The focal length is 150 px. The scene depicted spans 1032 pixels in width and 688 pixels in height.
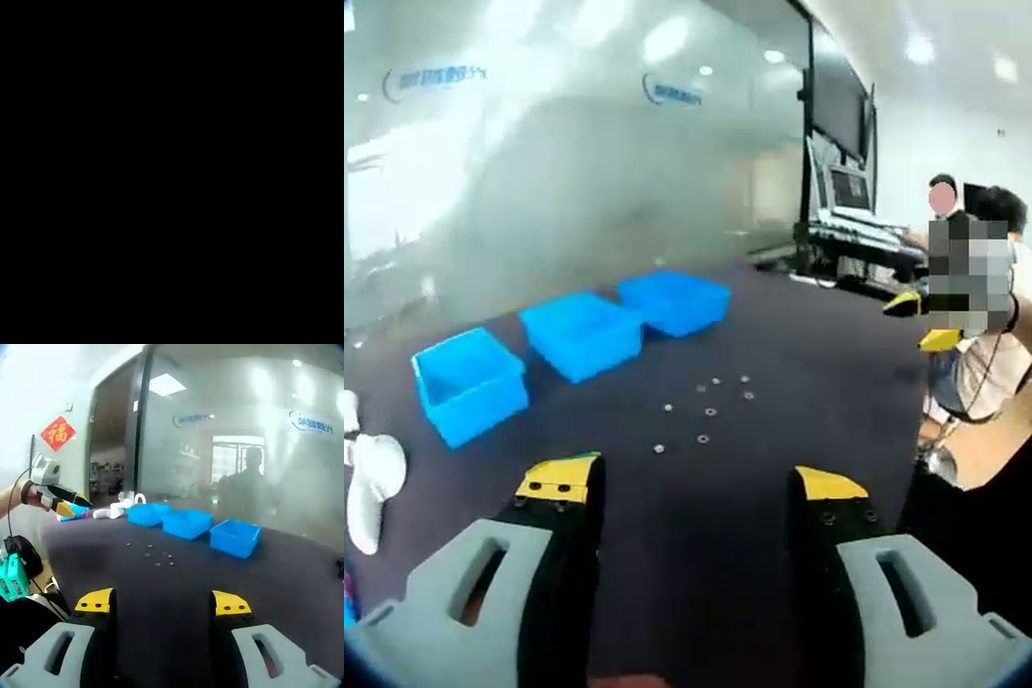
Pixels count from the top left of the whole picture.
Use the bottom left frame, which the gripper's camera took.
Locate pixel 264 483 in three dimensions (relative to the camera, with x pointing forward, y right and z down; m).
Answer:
(0.577, 0.409, -0.147)

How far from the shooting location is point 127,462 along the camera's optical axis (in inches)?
39.44

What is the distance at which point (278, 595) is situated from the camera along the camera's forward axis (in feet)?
0.637

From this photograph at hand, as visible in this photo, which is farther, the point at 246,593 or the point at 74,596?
the point at 246,593

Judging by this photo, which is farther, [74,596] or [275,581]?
[275,581]

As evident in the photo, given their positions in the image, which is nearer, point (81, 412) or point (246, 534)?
point (246, 534)

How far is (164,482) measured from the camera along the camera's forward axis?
0.912 m

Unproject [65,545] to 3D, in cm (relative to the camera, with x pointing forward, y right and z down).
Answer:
(33.3, -29.0, 7.9)

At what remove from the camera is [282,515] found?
54.9 centimetres

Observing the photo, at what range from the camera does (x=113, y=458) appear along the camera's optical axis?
136.5cm

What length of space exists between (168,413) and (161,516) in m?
0.676

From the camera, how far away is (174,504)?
0.896 m

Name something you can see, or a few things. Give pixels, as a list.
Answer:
- glass wall (251, 451)

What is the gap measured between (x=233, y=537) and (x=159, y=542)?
0.647ft

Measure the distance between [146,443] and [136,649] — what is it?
1050 millimetres

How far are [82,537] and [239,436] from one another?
0.756 metres

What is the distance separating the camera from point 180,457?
81.0 centimetres

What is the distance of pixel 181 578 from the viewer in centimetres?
26.0
